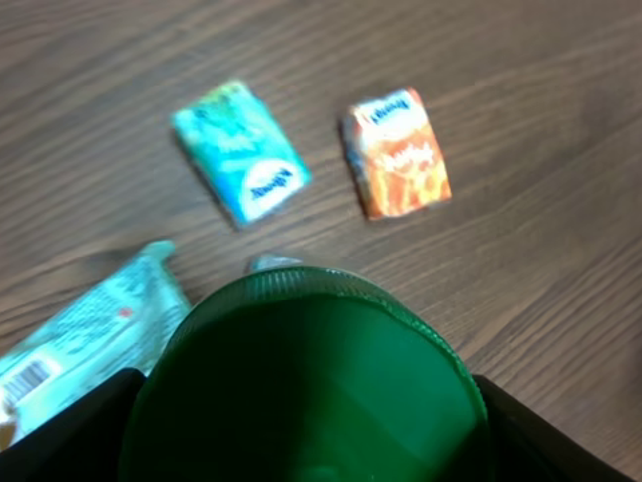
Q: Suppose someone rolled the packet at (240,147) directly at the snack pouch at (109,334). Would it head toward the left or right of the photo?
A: left
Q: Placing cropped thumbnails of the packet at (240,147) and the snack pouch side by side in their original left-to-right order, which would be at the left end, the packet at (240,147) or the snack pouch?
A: the snack pouch
